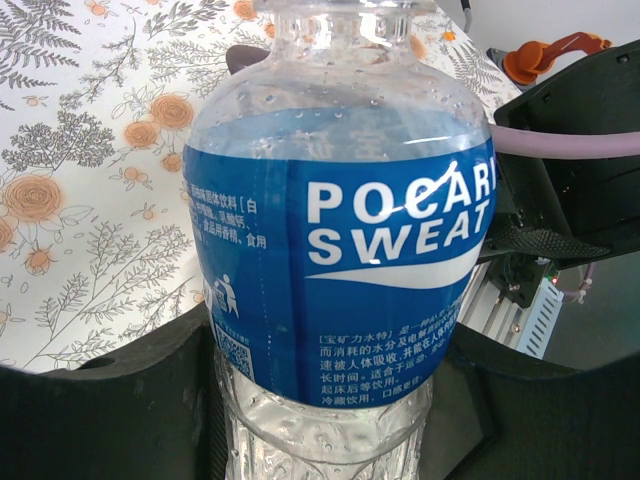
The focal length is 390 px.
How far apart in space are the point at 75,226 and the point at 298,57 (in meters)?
0.321

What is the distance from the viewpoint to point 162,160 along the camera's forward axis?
1.221 ft

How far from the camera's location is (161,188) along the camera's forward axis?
0.364m

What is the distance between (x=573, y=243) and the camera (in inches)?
6.67

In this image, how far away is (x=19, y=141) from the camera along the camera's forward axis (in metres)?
0.329

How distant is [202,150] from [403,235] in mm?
38

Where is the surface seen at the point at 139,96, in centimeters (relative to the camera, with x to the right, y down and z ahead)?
(-17.4, -14.2, 38.3)

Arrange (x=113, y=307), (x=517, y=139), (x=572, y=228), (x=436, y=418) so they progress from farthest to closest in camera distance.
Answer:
1. (x=113, y=307)
2. (x=572, y=228)
3. (x=517, y=139)
4. (x=436, y=418)

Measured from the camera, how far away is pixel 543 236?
6.74 inches

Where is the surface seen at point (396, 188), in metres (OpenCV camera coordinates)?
(0.013, -0.008, 0.061)

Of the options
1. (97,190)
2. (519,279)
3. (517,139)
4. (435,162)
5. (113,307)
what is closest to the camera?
(435,162)

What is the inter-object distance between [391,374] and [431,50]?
2.011 feet

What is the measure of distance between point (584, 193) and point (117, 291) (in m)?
0.327

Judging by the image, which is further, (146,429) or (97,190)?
(97,190)

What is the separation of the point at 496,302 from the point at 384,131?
479mm

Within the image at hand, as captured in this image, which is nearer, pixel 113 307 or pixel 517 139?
pixel 517 139

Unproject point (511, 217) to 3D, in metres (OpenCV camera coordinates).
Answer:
(0.081, -0.010, 0.162)

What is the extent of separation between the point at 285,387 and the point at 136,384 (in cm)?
2.9

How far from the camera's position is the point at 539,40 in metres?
0.639

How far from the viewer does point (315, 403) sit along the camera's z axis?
0.079 m

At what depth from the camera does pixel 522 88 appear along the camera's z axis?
694 millimetres

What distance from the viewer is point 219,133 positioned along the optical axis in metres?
0.069

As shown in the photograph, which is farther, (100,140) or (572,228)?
(100,140)
